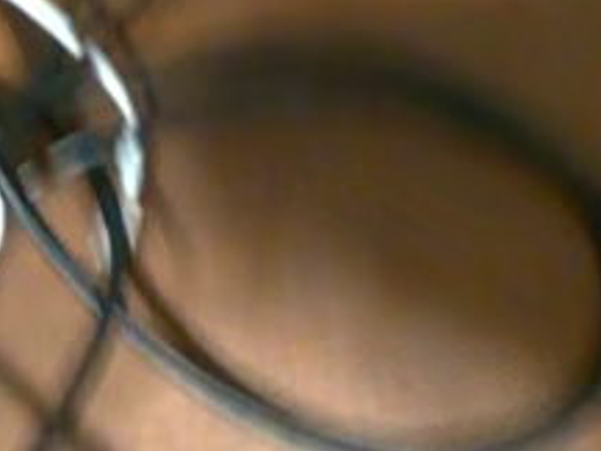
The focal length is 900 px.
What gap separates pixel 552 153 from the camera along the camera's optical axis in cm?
19.4

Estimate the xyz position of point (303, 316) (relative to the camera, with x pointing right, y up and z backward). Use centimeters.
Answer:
(0.0, -1.9, -19.8)

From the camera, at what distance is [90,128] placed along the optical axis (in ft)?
0.688

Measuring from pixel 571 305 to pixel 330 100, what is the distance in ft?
0.215

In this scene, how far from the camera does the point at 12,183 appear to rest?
8.30 inches

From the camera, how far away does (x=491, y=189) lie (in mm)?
195

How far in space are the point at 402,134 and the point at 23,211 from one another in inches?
3.56

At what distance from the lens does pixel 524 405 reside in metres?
0.189

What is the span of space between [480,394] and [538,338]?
1.6 cm

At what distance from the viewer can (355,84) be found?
20.2 cm

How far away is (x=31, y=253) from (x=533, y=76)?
4.72 inches

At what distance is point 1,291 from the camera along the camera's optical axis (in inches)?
8.20

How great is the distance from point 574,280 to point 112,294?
99 mm

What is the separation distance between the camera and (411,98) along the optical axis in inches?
7.87

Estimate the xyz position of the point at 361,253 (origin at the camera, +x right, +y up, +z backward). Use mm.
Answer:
(12, -5, -197)

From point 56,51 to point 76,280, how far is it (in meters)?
0.057

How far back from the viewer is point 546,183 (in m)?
0.194

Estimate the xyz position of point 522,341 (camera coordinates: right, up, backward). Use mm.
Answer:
(44, -23, -191)
